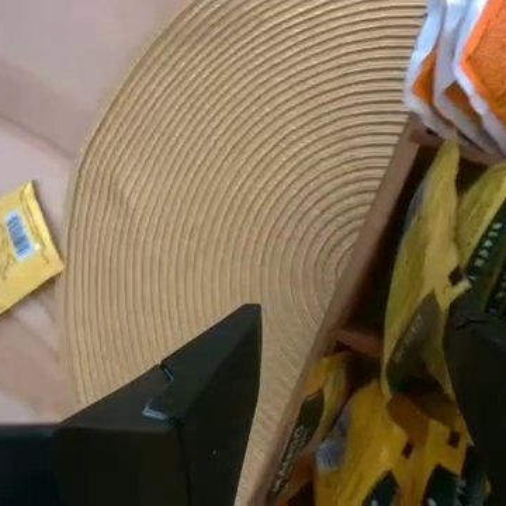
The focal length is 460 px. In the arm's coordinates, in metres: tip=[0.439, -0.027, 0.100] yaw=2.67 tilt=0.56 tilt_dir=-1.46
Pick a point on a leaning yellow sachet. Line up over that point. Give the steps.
Leaning yellow sachet: pixel (419, 287)
Spot straight below the gripper: (388, 320)
Error right in the picture ≈ 0.011 m
Error up in the picture ≈ 0.009 m
Picture right, in the arm's axes = (cos(yaw), sin(yaw)) = (cos(2.67), sin(2.67)) = (-0.891, 0.454)
Picture up, in the arm's axes = (-sin(yaw), cos(yaw)) = (-0.454, -0.891)
Move = error right × picture right + error up × picture up = 0.011 × (-0.891, 0.454) + 0.009 × (-0.454, -0.891) = (-0.014, -0.003) m
Target = tip + move = (0.439, -0.027) + (-0.014, -0.003) = (0.425, -0.030) m
Length of the move = √((-0.014)² + (-0.003)²) = 0.014 m
Lined up before the move (within 0.02 m)? 0.014 < 0.02, so yes
